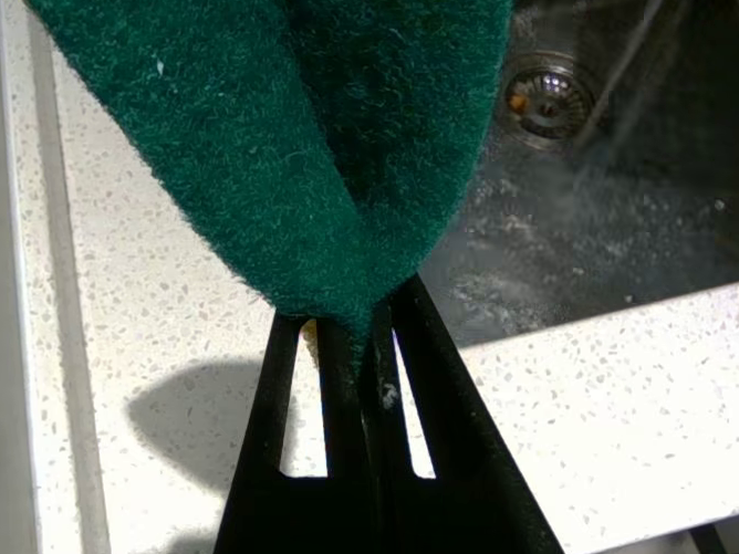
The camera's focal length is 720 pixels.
1. From the camera's point of view, how much farther is point 518,114 than the counter at pixel 688,386?
about 0.363 m
2. Checking: how far is point 518,114 from the counter at pixel 688,386?
about 0.418 m
3. If you measured from the camera, would point 100,428 or point 695,50 be closer?
point 100,428
4. Estimate the true distance between point 668,425 and point 217,489.
about 0.204 m
5. depth of point 630,257
about 0.648 m
6. What is the true 3D distance from point 100,428 to point 630,257?
about 0.484 m
7. What's the straight distance from point 729,441 over to point 695,50?
about 0.546 m
8. How far off is point 668,425 from whoever took this picture?
about 0.338 m
